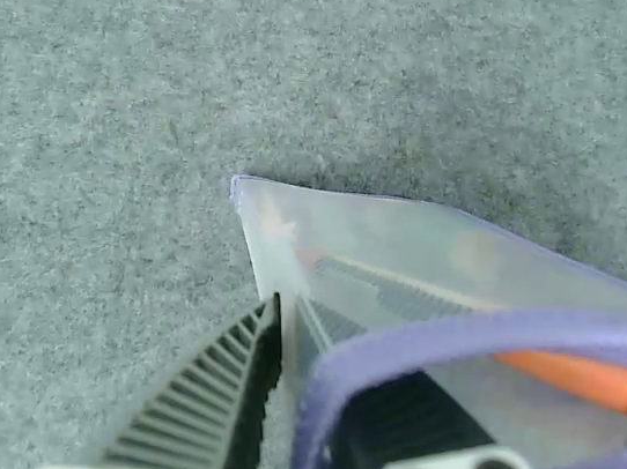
In camera coordinates, the spot at (530, 221) has a depth of 304 mm.
The spot at (354, 143) has a depth from the camera of 303 mm.
The depth at the spot at (406, 176) is 302 mm.
